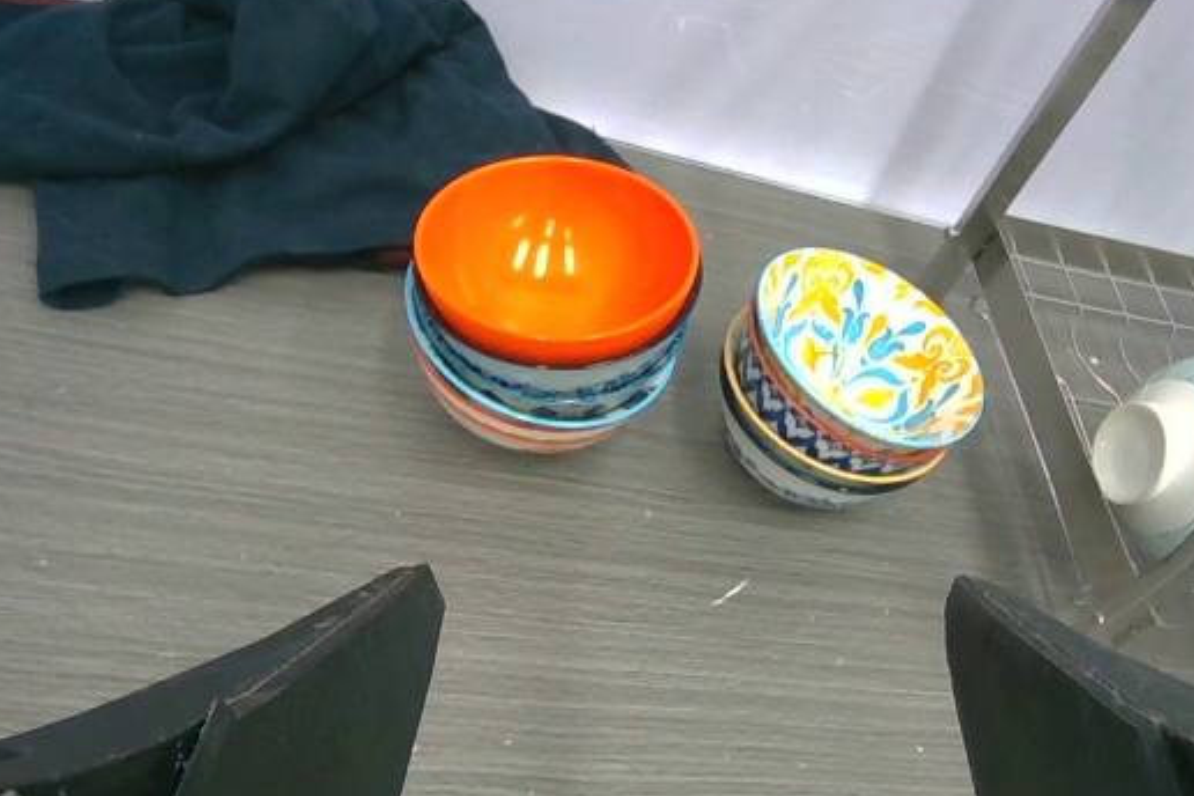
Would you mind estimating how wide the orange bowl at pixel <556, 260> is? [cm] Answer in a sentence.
In reality, the orange bowl at pixel <556, 260> is 11.2 centimeters wide.

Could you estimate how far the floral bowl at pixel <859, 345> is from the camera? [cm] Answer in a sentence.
The floral bowl at pixel <859, 345> has a depth from the camera of 47.2 centimeters.

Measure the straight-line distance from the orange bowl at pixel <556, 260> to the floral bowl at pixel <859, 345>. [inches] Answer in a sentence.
A string stretched from the orange bowl at pixel <556, 260> to the floral bowl at pixel <859, 345> would measure 6.6 inches.

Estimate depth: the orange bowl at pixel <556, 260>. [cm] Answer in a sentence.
The distance between the lens and the orange bowl at pixel <556, 260> is 38.8 centimeters.

